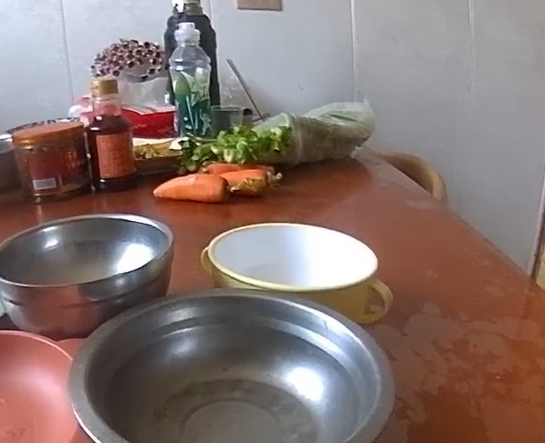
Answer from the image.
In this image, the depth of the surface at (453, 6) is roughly 55 in.
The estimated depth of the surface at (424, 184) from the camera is 38 in.
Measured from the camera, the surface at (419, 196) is 27 in away.
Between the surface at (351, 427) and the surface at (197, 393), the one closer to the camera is the surface at (351, 427).
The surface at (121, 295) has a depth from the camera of 10 in.
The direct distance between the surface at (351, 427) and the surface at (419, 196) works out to 21 in.
